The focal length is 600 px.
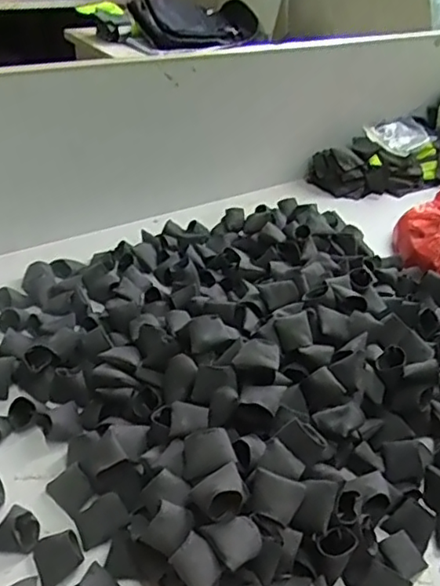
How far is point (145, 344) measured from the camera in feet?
2.165

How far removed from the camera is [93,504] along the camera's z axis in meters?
0.521

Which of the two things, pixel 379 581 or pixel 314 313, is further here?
pixel 314 313

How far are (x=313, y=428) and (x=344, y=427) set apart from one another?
30mm

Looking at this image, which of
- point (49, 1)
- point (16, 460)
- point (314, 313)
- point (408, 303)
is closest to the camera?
point (16, 460)

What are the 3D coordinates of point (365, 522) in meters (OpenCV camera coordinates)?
(0.122, 0.192, 0.484)

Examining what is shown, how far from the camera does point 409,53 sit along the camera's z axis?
1165 millimetres

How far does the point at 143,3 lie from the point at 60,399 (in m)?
1.677

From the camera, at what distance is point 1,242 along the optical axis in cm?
88.6

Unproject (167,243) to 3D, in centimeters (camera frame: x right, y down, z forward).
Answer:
(-7.7, -7.2, 89.2)

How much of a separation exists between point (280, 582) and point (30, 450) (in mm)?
275

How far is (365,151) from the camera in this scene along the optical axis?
1132 mm

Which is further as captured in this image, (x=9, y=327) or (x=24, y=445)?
(x=9, y=327)

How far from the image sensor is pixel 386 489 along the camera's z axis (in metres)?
0.524

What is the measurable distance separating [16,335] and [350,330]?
38.2cm

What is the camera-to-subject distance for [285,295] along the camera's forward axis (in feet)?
2.194

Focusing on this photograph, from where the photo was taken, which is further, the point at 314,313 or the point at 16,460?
the point at 314,313

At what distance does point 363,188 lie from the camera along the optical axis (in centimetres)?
111.0

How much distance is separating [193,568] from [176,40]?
5.855 ft

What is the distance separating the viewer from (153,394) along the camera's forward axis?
60.3cm

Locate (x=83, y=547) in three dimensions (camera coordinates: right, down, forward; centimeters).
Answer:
(-11.7, 21.7, 50.3)

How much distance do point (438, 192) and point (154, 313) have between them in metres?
0.646

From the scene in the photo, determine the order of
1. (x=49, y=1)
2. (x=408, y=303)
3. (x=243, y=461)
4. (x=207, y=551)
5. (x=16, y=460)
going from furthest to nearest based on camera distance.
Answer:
1. (x=49, y=1)
2. (x=408, y=303)
3. (x=16, y=460)
4. (x=243, y=461)
5. (x=207, y=551)
